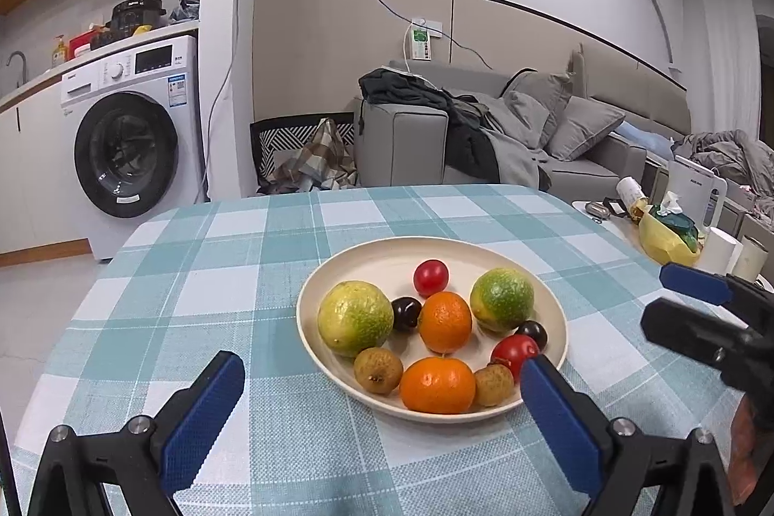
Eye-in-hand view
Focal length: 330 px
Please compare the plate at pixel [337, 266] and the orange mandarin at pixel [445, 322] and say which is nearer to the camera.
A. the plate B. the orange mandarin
B.
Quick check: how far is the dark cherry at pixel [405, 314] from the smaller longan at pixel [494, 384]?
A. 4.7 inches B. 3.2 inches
B.
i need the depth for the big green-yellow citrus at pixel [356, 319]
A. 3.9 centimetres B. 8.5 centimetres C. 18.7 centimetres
C.
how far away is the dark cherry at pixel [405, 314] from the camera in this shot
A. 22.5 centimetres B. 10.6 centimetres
A.
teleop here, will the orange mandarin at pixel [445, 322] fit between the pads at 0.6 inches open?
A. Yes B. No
B.
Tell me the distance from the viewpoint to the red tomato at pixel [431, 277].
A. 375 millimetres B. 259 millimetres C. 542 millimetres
B.
